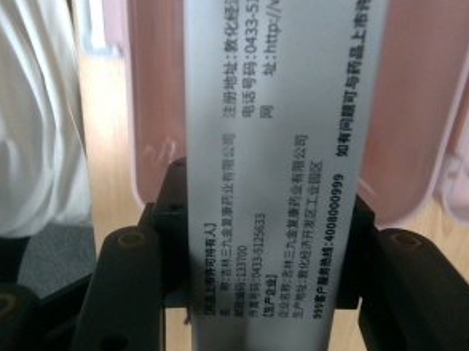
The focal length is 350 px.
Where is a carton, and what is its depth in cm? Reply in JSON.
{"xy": [273, 161], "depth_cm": 6.5}
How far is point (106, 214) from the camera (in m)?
0.335
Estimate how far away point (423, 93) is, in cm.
19.6
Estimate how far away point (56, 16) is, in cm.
27.5
